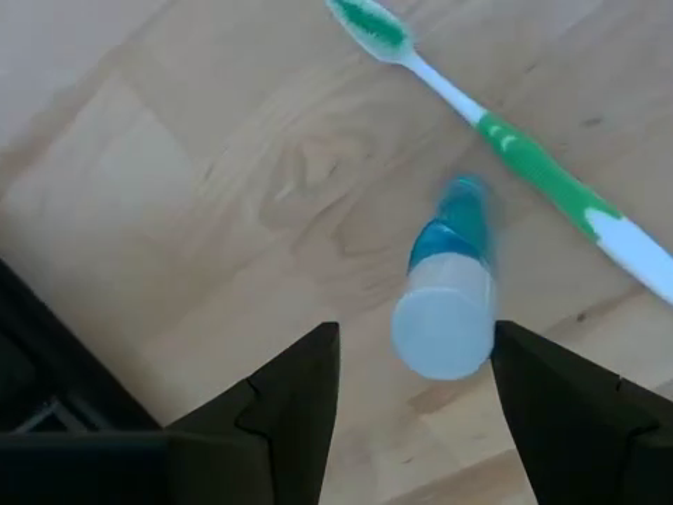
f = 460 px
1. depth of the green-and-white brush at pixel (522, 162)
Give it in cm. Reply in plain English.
The green-and-white brush at pixel (522, 162) sits about 15.4 cm away.
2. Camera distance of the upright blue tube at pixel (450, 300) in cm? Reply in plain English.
The depth is 9.1 cm.
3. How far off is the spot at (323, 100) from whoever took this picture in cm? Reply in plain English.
Roughly 16.6 cm from the viewpoint.
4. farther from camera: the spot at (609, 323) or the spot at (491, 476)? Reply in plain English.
I'd go with the spot at (491, 476).
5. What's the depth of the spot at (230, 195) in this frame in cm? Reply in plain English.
The camera is 18.6 cm from the spot at (230, 195).
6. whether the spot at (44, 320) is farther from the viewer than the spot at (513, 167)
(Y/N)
Y.
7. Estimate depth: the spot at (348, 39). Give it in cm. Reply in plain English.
Approximately 15.7 cm.
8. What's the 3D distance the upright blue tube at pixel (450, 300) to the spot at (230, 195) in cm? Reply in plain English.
They're about 12.0 cm apart.
